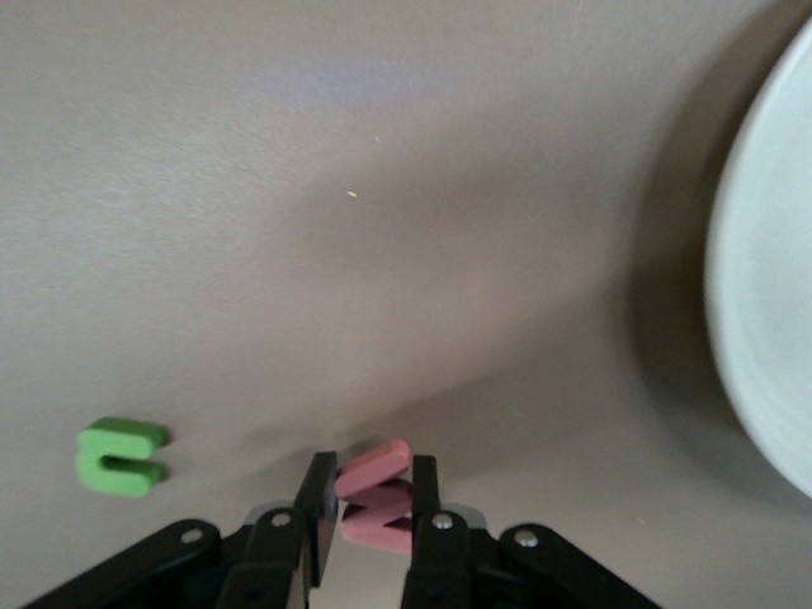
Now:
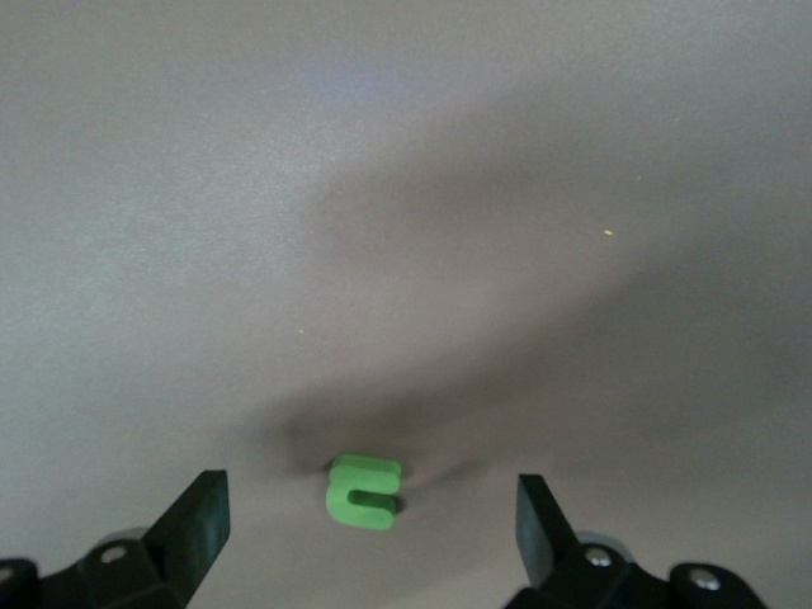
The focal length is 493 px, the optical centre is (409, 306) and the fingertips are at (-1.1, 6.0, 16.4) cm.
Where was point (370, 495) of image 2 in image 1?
[126, 462]
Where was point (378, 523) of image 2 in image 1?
[132, 490]
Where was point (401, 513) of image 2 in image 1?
[165, 482]
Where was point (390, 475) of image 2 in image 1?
[142, 440]
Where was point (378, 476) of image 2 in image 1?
[131, 441]
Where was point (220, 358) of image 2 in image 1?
out of view
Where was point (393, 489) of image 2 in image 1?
[145, 454]
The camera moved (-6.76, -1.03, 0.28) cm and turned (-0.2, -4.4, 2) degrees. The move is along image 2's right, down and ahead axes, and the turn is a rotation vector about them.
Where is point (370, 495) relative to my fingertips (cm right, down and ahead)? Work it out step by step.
Same point in image 1: (126, 462)
Lens distortion: small
Corrected for the turn = (126, 462) rotated by (0.2, 4.4, -2) degrees = (180, 463)
Parallax in x = 180 - 370 = -190 px
Pixels from centre = 180 - 409 = -229 px
Depth = (focal length × move right - pixels from centre × move ahead) / parallax = (493 × (-6.76) - (-229) × 0.28) / (-190) = (-3332.68 - (-64.12)) / (-190) = -3268.56 / (-190) = 17.2 cm
Right of the camera = (x - centre x) × depth / focal length = (370 - 409) × 17.2 / 493 = -1.4 cm
Down from the camera = (y - centre y) × depth / focal length = (495 - 306) × 17.2 / 493 = 6.6 cm
Offset = (right, down, depth) - fingertips = (-1.4, 6.6, 17.2) - (-1.1, 6.0, 16.4) = (-0.3, 0.6, 0.8) cm
Between the fingers? maybe
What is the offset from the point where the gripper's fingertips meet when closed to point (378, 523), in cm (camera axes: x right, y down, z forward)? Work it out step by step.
Same point in image 1: (132, 490)
Lens distortion: small
Corrected for the turn = (132, 490) rotated by (0.2, 4.4, -2) degrees = (186, 490)
Parallax in x = 186 - 378 = -192 px
Pixels from centre = 186 - 409 = -223 px
Depth = (focal length × move right - pixels from centre × move ahead) / parallax = (493 × (-6.76) - (-223) × 0.28) / (-192) = (-3332.68 - (-62.44)) / (-192) = -3270.24 / (-192) = 17.0 cm
Right of the camera = (x - centre x) × depth / focal length = (378 - 409) × 17.0 / 493 = -1.1 cm
Down from the camera = (y - centre y) × depth / focal length = (523 - 306) × 17.0 / 493 = 7.5 cm
Offset = (right, down, depth) - fingertips = (-1.1, 7.5, 17.0) - (-1.1, 6.0, 16.4) = (0.0, 1.5, 0.6) cm
Between the fingers? maybe
